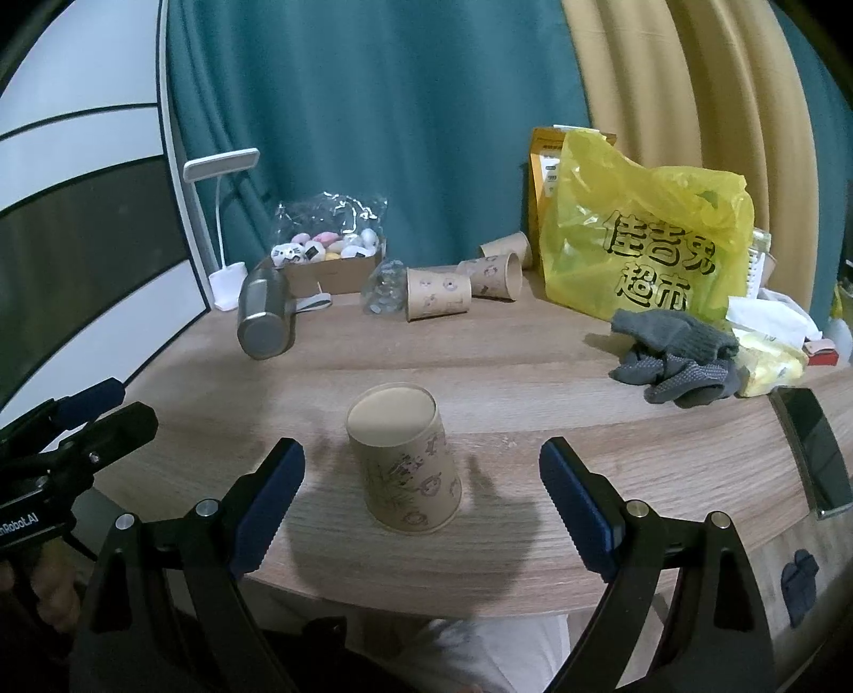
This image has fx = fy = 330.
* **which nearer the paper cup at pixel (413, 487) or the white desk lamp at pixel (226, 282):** paper cup
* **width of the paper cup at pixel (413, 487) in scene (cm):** 4.8
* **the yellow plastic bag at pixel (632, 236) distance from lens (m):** 0.342
